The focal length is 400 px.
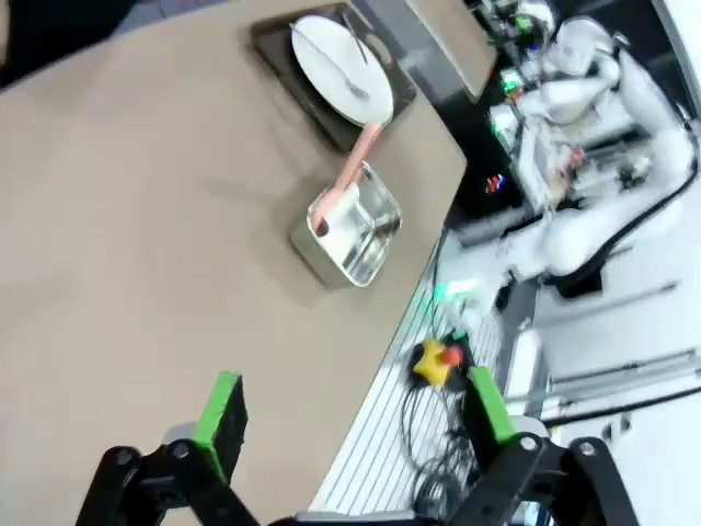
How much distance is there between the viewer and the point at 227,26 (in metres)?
0.533

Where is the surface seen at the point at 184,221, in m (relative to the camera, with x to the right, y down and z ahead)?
(-0.184, -0.053, 0.417)

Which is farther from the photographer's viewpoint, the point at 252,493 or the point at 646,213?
the point at 646,213

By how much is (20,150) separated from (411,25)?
6.005 ft

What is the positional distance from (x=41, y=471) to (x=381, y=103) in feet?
2.583

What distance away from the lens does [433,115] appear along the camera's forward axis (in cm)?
95.6

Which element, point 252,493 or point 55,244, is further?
point 252,493

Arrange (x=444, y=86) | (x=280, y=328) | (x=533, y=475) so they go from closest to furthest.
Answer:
(x=533, y=475)
(x=280, y=328)
(x=444, y=86)

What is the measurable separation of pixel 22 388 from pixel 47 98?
0.304 m

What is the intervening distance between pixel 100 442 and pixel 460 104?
1.979 metres

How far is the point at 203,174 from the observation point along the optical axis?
0.449 m

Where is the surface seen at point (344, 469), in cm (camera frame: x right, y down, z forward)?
(-0.9, 36.1, 65.7)

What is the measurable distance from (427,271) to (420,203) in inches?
10.84

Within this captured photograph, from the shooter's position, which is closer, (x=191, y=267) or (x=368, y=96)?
(x=191, y=267)

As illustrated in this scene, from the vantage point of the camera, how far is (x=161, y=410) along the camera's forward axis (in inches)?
13.49

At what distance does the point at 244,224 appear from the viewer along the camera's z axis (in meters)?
0.476

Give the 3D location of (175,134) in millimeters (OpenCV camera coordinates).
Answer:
(-211, -164, 433)

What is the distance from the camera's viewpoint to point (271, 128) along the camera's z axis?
21.61 inches

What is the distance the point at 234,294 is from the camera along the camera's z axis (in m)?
0.441

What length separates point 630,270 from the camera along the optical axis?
2455 millimetres

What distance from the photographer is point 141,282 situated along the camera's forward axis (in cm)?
36.4

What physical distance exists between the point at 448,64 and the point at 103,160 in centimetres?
175.5

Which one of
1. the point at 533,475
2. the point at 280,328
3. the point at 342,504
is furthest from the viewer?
the point at 342,504
